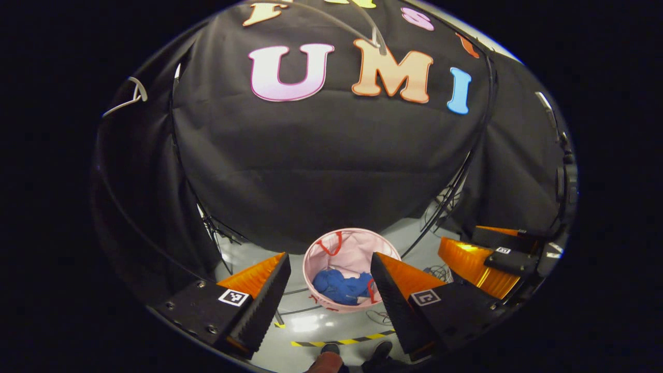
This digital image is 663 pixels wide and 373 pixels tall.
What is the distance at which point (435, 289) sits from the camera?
70 mm

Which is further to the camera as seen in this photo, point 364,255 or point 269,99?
point 364,255

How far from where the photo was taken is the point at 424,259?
3.480ft

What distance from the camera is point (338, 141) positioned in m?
0.582

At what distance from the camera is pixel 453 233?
1248 mm

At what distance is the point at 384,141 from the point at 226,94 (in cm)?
64.0

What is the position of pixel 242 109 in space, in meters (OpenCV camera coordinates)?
(-0.319, -0.322, 0.459)

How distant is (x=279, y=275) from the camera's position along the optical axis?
116 millimetres

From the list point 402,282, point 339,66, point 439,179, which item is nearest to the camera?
point 402,282

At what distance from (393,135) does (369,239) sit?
50.1 cm

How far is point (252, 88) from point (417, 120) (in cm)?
63.4

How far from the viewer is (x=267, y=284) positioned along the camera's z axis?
0.093 m

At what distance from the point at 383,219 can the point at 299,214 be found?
45.6 centimetres

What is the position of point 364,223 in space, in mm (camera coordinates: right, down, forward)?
(177, 209, 870)

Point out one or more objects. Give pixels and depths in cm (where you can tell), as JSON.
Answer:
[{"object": "yellow-and-black striped tape", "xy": [341, 342]}, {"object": "pink laundry hamper", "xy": [352, 248], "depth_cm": 71.9}, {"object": "pale floor", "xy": [310, 323]}]

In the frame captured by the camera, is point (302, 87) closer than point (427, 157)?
Yes

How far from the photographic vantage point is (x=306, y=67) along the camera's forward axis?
1.336ft

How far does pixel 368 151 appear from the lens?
2.010 ft
